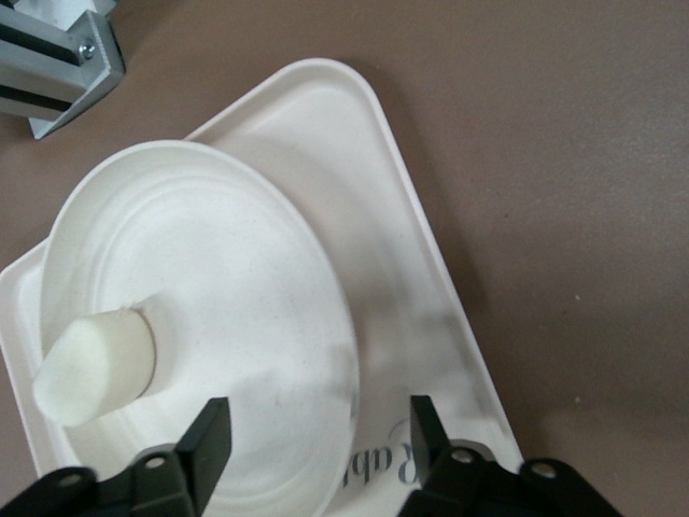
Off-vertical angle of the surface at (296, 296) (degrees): 89
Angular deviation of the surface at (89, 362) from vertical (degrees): 60
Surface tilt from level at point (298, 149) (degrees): 1
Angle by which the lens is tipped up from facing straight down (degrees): 25
